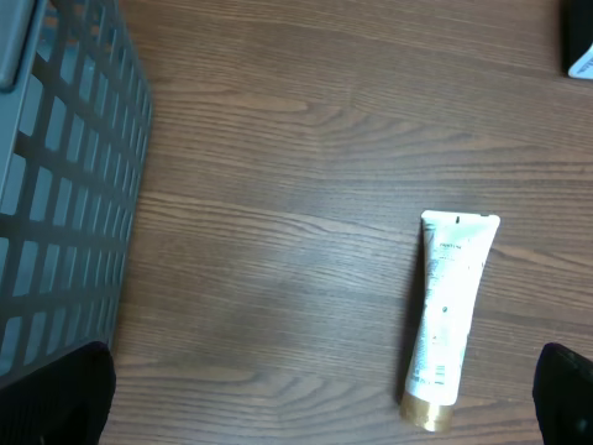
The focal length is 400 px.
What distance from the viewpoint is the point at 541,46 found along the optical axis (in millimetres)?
459

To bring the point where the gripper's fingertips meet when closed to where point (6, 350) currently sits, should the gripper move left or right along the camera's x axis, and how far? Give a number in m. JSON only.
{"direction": "left", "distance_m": 0.137}

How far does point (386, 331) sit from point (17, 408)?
1.238 ft

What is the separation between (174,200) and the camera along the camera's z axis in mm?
414

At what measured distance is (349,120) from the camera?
1.426ft

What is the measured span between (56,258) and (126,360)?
20.8 cm

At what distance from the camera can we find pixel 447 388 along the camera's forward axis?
0.361 metres

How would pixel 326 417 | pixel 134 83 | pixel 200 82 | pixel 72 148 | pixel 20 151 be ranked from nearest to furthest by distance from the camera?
pixel 20 151
pixel 72 148
pixel 134 83
pixel 326 417
pixel 200 82

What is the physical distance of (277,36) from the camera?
1.447 feet

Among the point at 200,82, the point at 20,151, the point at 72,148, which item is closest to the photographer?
the point at 20,151

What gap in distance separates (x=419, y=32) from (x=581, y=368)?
1.510 ft

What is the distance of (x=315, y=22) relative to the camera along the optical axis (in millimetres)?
446

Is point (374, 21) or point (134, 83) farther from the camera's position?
point (374, 21)

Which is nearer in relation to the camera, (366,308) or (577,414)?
(577,414)

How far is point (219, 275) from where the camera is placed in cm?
40.8

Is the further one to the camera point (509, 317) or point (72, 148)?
point (509, 317)

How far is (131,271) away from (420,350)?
11.42 inches

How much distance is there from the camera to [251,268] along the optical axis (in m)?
0.411

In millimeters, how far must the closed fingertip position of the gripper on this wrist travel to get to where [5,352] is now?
168

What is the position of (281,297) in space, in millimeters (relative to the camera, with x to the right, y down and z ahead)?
(-15, 76, 409)

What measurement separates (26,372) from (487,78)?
1.623 ft

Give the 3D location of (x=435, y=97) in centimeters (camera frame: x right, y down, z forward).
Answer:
(15.7, -14.2, 44.4)

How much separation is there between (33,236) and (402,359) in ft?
1.124

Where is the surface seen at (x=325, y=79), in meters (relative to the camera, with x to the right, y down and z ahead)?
(0.032, -0.156, 0.439)

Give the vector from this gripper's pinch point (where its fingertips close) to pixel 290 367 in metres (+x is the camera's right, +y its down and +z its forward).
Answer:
(-0.010, 0.111, 0.307)

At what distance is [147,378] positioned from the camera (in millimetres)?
394

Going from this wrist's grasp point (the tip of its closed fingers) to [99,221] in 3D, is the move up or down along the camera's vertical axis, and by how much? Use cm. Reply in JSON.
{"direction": "up", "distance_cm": 3.4}
